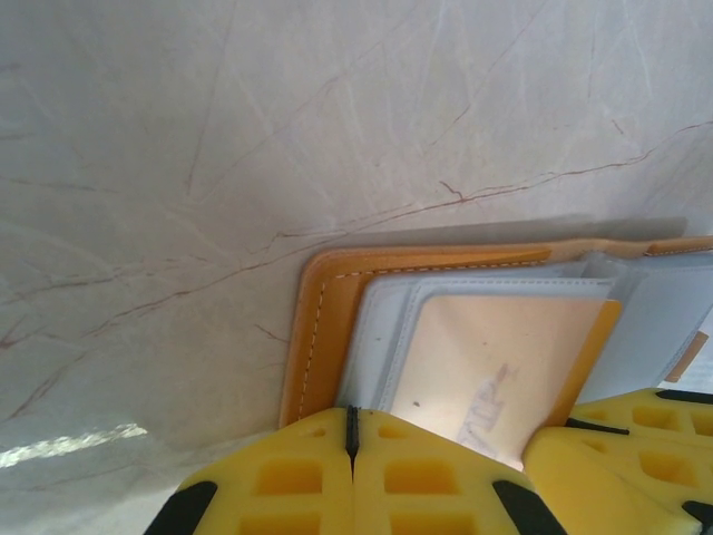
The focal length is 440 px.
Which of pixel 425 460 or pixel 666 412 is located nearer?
pixel 425 460

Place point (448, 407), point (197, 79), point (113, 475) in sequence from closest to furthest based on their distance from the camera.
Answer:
point (197, 79), point (113, 475), point (448, 407)

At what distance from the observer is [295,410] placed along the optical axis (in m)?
0.09

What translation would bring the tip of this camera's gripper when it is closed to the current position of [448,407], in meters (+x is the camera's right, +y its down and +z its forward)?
(0.022, -0.003, 0.010)

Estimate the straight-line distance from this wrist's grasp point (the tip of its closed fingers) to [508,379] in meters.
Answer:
0.04

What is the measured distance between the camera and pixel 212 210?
0.203 ft

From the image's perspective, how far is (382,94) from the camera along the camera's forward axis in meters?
0.07

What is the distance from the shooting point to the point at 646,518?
91 millimetres

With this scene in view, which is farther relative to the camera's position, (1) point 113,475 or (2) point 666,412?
(2) point 666,412

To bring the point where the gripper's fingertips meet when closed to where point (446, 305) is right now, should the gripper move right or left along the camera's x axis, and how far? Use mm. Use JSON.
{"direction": "right", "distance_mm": 19}

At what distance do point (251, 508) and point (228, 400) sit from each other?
0.03 metres

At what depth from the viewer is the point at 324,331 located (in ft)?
0.27

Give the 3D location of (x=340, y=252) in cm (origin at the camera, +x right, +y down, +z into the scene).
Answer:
(-0.2, -0.3, 7.6)

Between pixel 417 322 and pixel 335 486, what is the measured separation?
37mm

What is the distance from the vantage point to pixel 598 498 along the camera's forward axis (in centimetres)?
10.1

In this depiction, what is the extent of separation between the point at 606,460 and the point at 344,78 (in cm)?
10.3

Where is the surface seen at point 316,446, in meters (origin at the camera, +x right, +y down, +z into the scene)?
(-0.006, 0.030, 0.073)

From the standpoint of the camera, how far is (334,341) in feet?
0.28

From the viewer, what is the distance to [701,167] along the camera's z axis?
0.13m

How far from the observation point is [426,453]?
0.229 feet

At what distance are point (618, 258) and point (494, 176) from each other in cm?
5.7

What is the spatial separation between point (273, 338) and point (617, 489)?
0.08 m

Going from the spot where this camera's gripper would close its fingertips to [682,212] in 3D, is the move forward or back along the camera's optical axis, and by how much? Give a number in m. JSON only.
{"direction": "forward", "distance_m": 0.042}

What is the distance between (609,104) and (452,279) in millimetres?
52

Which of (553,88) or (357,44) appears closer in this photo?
(357,44)

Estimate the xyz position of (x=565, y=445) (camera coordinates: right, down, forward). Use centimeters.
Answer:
(5.4, 4.4, 10.9)

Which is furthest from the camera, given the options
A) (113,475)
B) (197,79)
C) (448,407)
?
(448,407)
